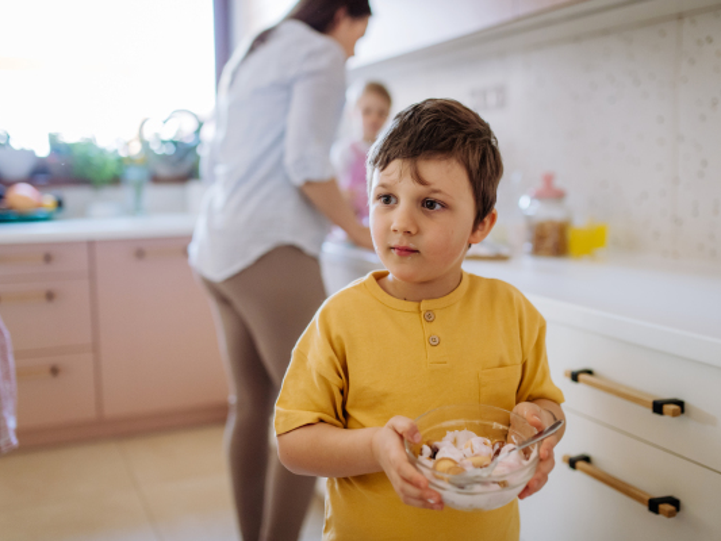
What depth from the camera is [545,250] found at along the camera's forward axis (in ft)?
5.99

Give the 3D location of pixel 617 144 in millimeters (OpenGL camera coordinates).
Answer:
(657, 323, -1797)

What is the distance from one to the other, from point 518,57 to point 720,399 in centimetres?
139

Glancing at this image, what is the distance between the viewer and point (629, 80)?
1.74 meters

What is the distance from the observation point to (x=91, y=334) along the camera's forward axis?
8.71 ft

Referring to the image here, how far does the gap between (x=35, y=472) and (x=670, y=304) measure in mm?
2156

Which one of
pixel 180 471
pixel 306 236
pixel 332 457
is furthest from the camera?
pixel 180 471

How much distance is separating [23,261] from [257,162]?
141 centimetres

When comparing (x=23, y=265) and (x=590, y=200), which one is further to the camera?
(x=23, y=265)

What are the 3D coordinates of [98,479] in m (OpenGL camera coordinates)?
(-0.88, -0.70, -2.39)

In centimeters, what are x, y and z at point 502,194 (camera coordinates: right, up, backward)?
(45, 24, -224)

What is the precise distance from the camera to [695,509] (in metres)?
1.01

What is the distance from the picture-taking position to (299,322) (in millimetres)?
1501

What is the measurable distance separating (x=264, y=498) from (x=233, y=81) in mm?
986

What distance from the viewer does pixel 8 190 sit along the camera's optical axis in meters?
3.00

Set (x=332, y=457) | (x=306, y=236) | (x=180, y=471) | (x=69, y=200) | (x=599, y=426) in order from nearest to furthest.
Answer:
(x=332, y=457) → (x=599, y=426) → (x=306, y=236) → (x=180, y=471) → (x=69, y=200)

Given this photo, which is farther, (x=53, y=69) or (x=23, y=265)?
(x=53, y=69)

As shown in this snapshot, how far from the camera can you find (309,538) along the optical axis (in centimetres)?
195

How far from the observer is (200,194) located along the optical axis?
326 centimetres

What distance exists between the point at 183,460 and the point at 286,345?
127cm

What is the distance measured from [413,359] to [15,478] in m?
2.07

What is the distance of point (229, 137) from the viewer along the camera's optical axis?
5.13 feet

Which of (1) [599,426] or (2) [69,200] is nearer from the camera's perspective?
(1) [599,426]
